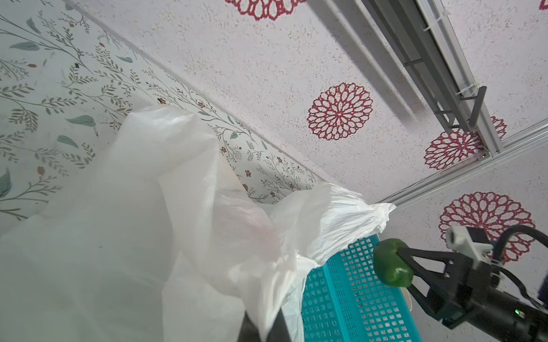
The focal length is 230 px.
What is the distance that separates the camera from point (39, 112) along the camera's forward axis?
0.28m

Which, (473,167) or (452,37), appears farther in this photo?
(473,167)

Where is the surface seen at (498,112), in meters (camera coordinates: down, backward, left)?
(-0.146, -0.638, -0.600)

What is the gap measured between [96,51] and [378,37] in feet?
1.77

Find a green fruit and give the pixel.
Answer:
(392, 262)

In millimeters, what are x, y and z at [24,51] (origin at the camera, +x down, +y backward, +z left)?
(-152, -299, 335)

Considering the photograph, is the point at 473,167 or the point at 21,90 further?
the point at 473,167

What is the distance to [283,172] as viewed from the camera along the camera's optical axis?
2.008 feet

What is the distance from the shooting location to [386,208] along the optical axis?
265mm

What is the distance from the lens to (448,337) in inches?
25.70

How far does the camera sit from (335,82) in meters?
0.57

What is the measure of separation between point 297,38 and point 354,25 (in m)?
0.12

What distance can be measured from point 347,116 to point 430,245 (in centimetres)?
51.6

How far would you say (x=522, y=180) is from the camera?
67.7 cm

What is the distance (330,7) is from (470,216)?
2.357ft

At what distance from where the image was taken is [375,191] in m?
0.89

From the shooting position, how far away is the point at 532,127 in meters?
0.67

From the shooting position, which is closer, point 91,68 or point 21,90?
point 21,90
